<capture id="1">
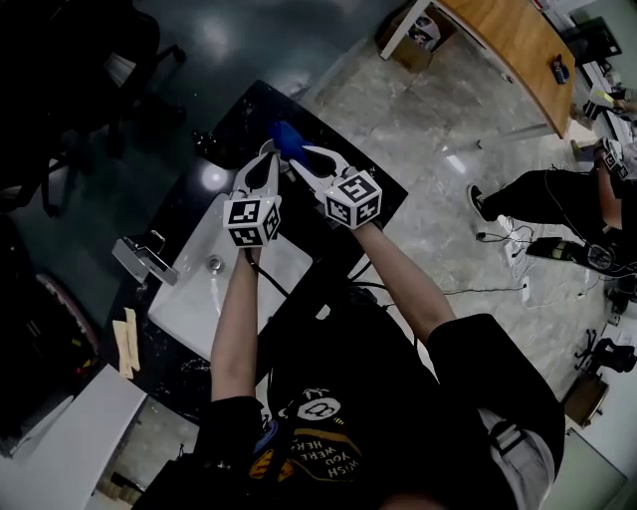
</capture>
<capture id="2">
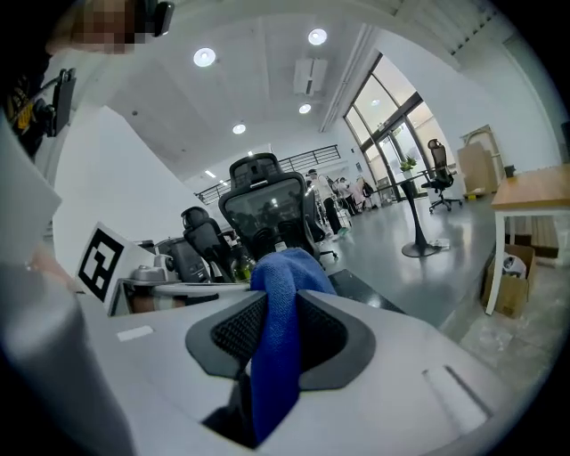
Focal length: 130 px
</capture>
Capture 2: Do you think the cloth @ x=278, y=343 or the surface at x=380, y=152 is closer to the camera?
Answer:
cloth @ x=278, y=343
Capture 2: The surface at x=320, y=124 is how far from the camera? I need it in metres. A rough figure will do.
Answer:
5.2
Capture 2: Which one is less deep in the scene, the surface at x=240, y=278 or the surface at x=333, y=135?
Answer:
surface at x=240, y=278
